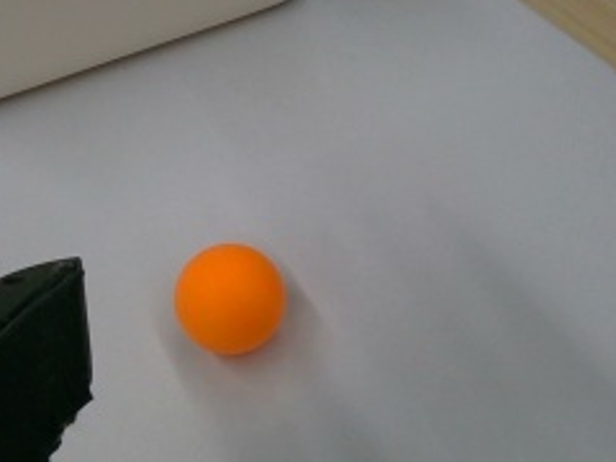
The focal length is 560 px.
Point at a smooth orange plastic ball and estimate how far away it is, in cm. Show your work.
Location: (229, 288)
Edge pixels: (191, 260), (269, 338)
Size in the image = sqrt((269 - 191)**2 + (338 - 260)**2) = 110 px
Real size ~ 3.9 cm
Distance from the camera = focal length * real size / size in the image = 560 * 3.9 / 110 = 19.9 cm
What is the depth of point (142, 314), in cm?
22.1
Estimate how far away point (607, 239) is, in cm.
24.3
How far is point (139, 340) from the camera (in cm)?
21.5
